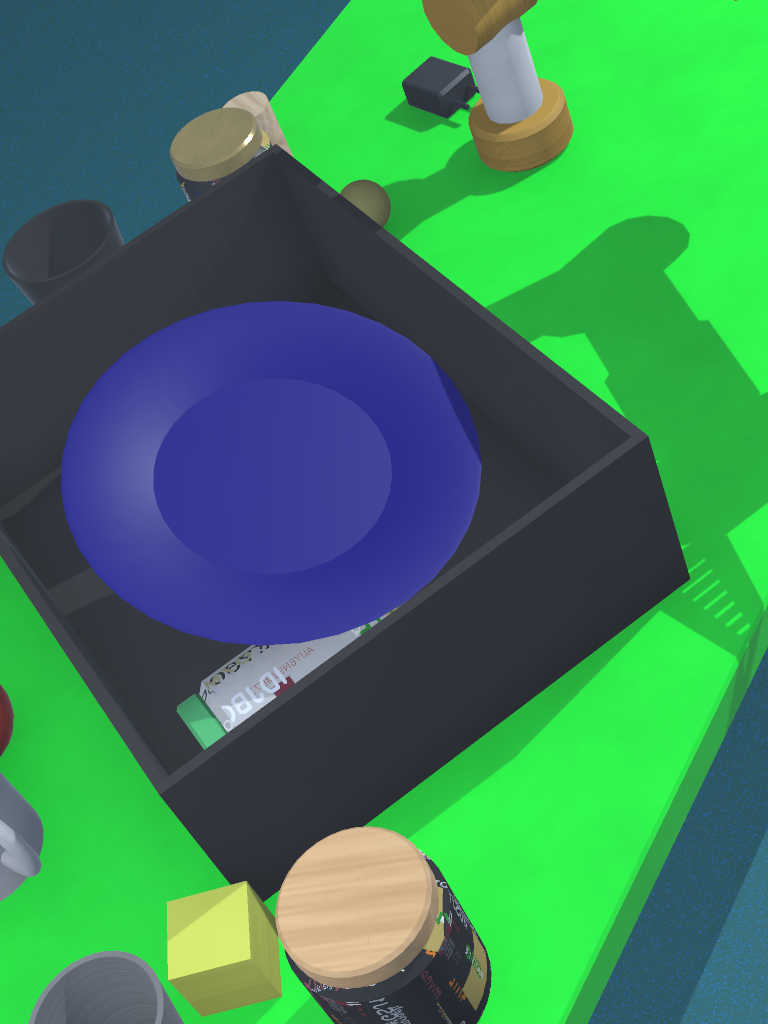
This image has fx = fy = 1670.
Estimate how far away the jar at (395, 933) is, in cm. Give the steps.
True span ≈ 7.9 cm
Endpoints: (305, 987), (455, 898)
Apparent span = √((455 − 305)² + (987 − 898)²) = 174 px
Distance = focal length × true span / apparent span = 1670 × 7.9 / 174 = 75.8 cm
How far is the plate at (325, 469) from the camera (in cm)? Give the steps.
True span ≈ 23.2 cm
Endpoints: (61, 486), (480, 460)
Apparent span = √((480 − 61)² + (486 − 460)²) = 420 px
Distance = focal length × true span / apparent span = 1670 × 23.2 / 420 = 92.2 cm
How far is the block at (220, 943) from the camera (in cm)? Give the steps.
True span ≈ 6.0 cm
Endpoints: (207, 891), (236, 1007)
Apparent span = √((236 − 207)² + (1007 − 891)²) = 120 px
Distance = focal length × true span / apparent span = 1670 × 6.0 / 120 = 83.5 cm
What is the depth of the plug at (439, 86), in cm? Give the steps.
True span ≈ 5.2 cm
Endpoints: (407, 76), (471, 97)
Apparent span = √((471 − 407)² + (97 − 76)²) = 67 px
Distance = focal length × true span / apparent span = 1670 × 5.2 / 67 = 129.6 cm
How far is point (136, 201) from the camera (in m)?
2.60
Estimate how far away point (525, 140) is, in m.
1.18
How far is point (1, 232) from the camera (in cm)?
266.0
